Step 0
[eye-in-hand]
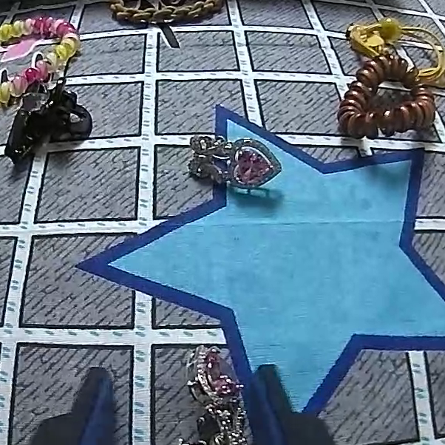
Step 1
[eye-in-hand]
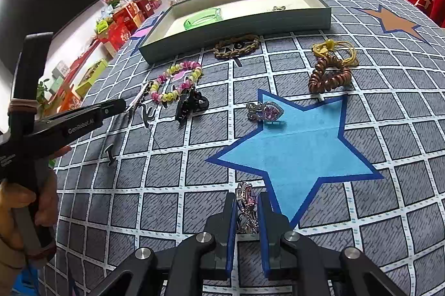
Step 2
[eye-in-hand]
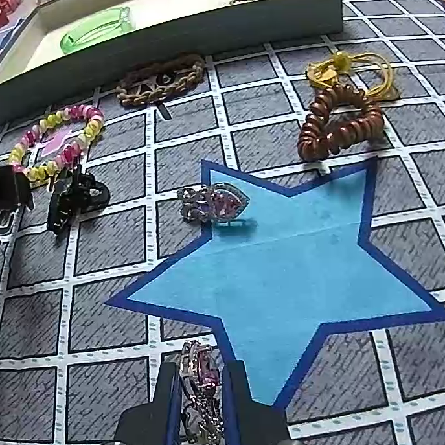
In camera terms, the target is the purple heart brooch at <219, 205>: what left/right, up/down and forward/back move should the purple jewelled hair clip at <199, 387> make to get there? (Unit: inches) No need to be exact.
right by 0 inches, up by 3 inches and forward by 2 inches
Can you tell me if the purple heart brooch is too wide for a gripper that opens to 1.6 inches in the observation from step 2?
no
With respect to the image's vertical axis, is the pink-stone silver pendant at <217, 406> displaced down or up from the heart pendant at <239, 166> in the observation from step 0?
down
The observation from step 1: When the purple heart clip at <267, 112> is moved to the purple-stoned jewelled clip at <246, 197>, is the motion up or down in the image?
down
